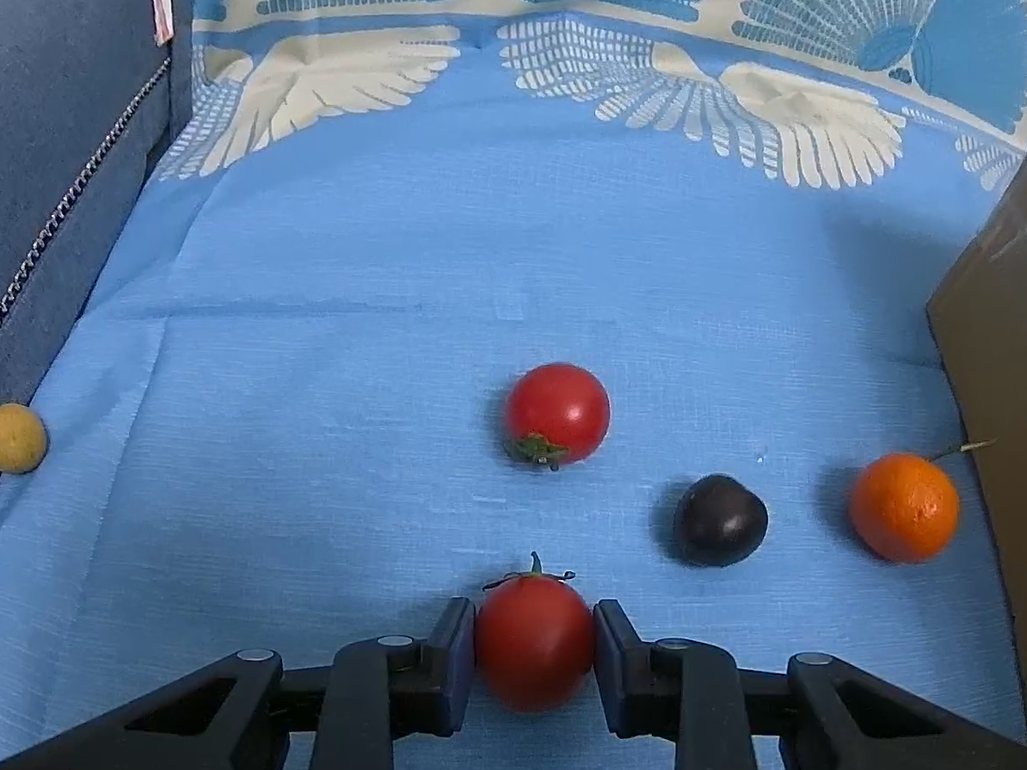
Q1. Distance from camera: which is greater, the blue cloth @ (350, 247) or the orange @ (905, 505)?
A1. The blue cloth

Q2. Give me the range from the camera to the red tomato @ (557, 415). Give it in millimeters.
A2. 188mm

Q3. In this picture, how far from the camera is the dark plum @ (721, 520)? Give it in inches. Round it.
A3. 7in

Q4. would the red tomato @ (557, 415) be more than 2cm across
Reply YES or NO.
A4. YES

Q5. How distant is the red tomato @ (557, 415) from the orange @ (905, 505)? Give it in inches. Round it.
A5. 5in

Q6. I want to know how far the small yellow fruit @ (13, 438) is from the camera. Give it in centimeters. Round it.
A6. 18cm

